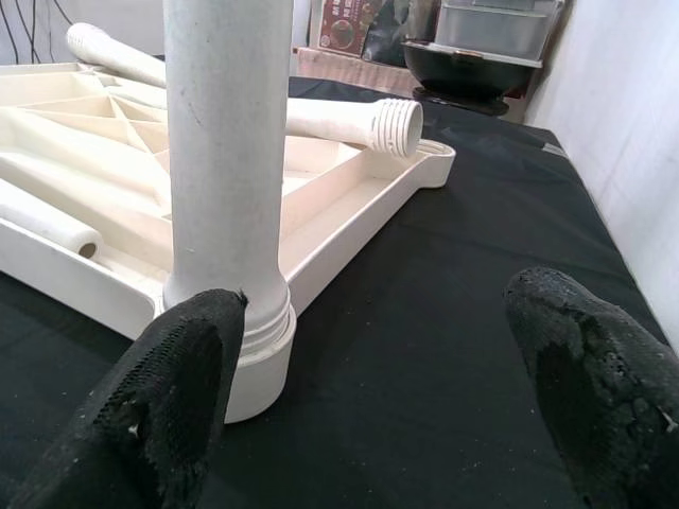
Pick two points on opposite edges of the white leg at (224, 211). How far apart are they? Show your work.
Actual size ≈ 3.5 cm
Endpoints: (173, 211), (280, 211)
Size in pixels = 280 − 173 = 107 px
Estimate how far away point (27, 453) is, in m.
0.153
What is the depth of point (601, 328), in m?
0.070
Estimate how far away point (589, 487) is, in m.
0.069
